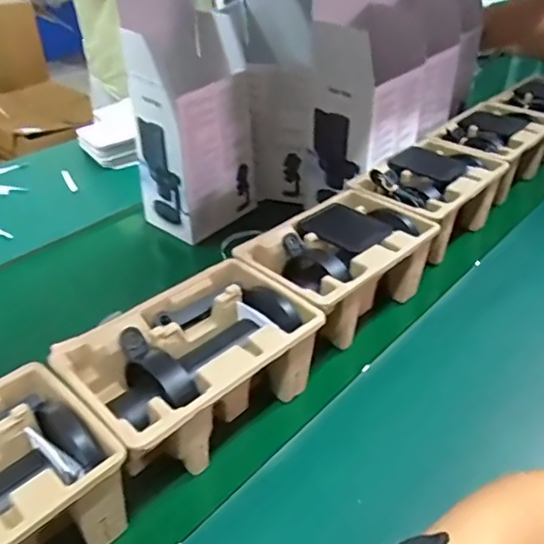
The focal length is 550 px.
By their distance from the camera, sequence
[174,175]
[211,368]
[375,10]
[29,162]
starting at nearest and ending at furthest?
[211,368]
[174,175]
[375,10]
[29,162]

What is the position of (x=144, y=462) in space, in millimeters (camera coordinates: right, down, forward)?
(-120, 178, 513)

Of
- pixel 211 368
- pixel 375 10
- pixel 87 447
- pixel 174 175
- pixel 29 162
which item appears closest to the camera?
pixel 87 447

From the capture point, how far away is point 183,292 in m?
0.584

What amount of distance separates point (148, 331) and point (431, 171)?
487mm

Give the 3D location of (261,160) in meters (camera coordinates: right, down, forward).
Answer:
(-0.017, -0.186, 0.907)

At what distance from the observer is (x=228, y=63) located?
83.3cm

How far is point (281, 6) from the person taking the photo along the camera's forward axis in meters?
0.886

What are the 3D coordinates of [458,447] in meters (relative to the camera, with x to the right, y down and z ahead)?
(0.330, 0.311, 0.970)

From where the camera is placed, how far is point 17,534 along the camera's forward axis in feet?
1.196

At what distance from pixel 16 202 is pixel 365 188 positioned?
59.8cm

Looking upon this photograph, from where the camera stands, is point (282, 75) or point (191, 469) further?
point (282, 75)

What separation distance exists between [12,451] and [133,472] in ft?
0.363

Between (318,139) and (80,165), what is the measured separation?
48.9 centimetres

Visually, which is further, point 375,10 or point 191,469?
point 375,10

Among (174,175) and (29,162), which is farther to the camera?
(29,162)

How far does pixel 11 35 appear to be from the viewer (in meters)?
1.968

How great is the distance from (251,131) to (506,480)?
0.659m

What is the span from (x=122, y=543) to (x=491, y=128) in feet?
2.758

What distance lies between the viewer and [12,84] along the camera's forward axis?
203.6 cm

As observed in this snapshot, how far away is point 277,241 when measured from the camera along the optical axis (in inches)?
25.87

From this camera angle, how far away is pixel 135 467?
0.510m

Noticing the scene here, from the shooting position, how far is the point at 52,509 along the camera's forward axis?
1.259 feet
